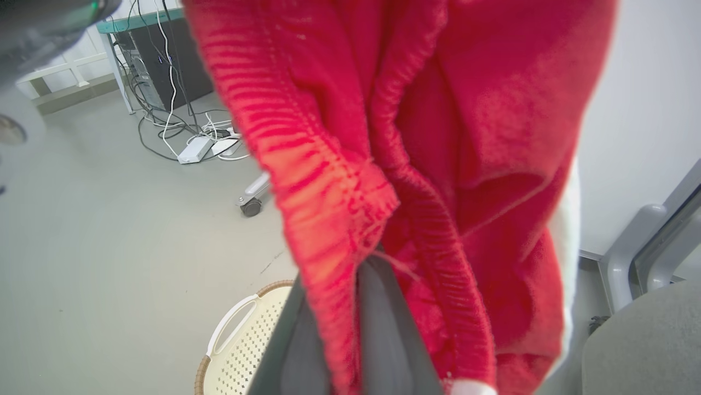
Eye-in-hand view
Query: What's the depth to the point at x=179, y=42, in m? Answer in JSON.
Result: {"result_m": 1.513}
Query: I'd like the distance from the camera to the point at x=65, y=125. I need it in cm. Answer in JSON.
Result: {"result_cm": 160.9}
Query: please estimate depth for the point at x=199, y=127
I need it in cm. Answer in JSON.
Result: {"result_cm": 139.4}
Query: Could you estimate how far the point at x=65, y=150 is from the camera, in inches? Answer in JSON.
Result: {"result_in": 53.2}
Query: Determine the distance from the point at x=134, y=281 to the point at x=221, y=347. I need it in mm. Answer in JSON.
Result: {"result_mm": 456}
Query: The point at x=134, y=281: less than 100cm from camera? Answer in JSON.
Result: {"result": true}
